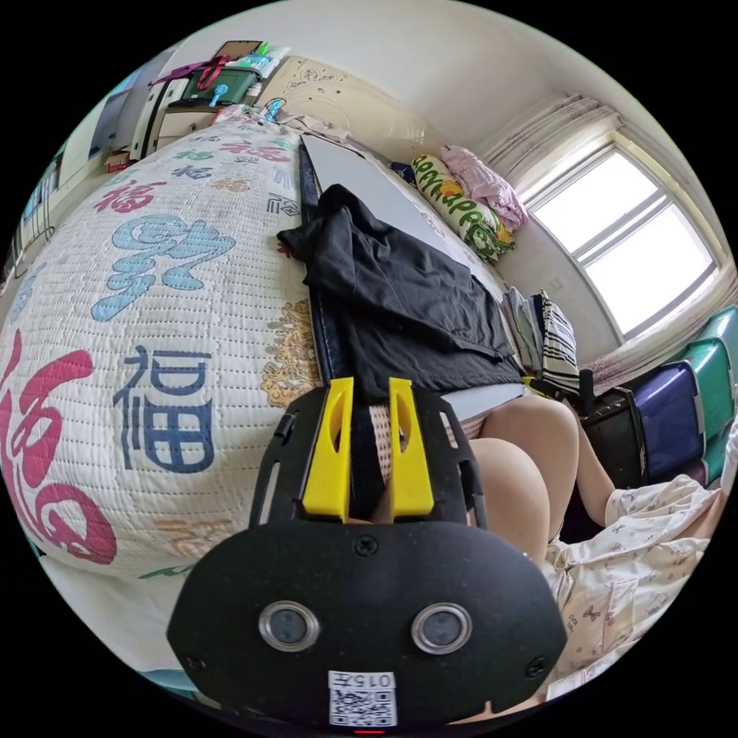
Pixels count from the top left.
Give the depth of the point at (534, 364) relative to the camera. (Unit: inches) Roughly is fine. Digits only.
28
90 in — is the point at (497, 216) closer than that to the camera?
Yes
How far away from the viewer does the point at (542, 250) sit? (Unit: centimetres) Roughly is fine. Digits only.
129
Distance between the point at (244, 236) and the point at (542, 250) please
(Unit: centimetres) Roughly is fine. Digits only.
211
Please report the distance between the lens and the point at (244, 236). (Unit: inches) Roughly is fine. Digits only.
9
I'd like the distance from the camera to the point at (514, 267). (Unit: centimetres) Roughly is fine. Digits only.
154
